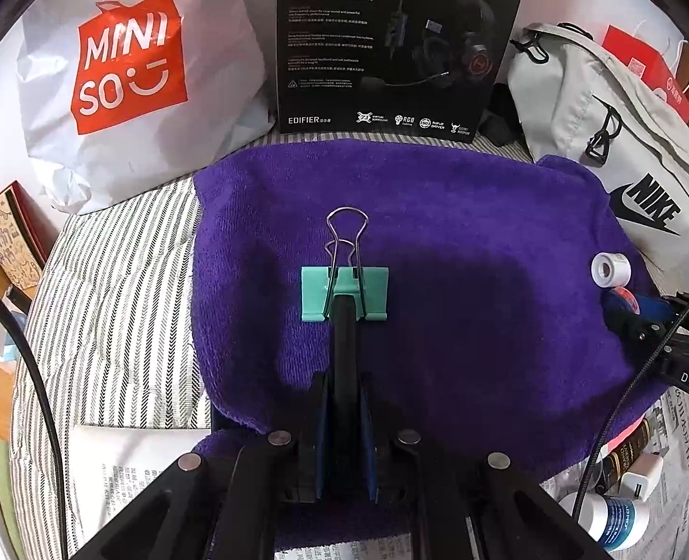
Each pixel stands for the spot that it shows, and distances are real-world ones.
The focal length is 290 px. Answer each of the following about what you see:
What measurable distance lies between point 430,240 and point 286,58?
19.1 cm

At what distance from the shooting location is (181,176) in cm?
21.5

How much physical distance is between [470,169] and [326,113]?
14.0cm

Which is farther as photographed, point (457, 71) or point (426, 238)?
point (457, 71)

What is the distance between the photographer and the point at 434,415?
11.9 cm

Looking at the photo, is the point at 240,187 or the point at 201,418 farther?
the point at 240,187

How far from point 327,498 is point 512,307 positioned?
144 millimetres

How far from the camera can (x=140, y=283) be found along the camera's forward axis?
154 millimetres

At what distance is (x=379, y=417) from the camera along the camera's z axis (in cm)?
8.2

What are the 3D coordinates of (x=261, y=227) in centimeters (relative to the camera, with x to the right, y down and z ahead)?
(-4.5, -2.9, 15.3)

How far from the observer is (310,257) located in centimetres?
16.2

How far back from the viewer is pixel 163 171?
189 mm

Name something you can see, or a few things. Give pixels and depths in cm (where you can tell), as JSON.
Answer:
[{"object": "teal binder clip", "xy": [345, 288], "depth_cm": 13.6}, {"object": "white shopping bag", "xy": [122, 71]}, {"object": "black headset box", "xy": [392, 57]}]

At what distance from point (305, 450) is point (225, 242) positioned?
100mm

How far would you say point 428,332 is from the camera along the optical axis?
14.3 centimetres

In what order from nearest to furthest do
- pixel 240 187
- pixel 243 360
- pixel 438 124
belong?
1. pixel 243 360
2. pixel 240 187
3. pixel 438 124

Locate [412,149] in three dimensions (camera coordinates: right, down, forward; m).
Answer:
(0.047, -0.092, 0.187)

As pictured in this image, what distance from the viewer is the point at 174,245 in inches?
6.81
